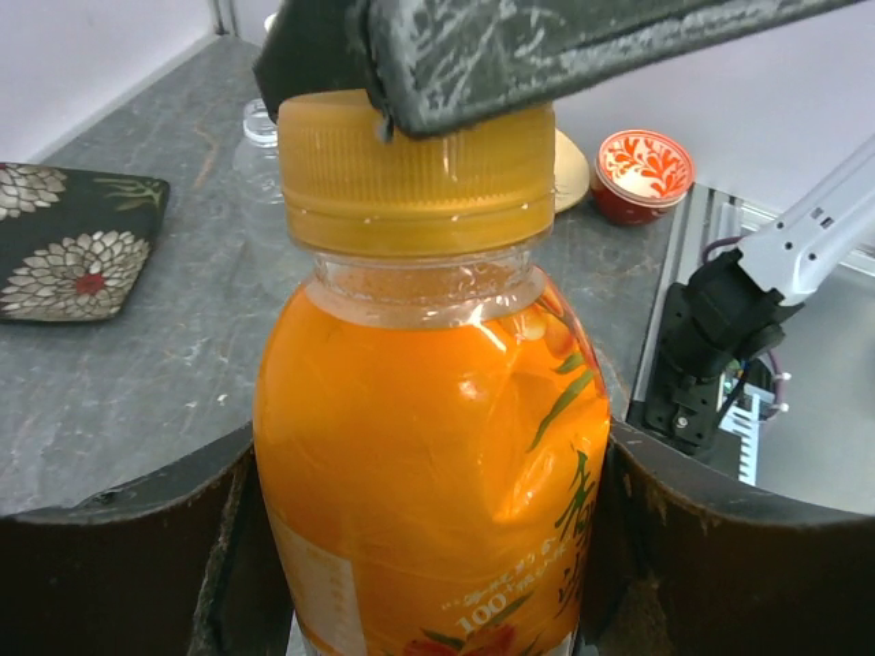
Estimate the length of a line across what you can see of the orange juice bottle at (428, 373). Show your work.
Real span ~ 5.5 cm
Endpoints: (259, 373), (600, 373)
Span in the image = 600 - 259 = 341 px
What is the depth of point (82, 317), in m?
0.479
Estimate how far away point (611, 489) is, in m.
0.079
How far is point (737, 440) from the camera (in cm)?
52.7
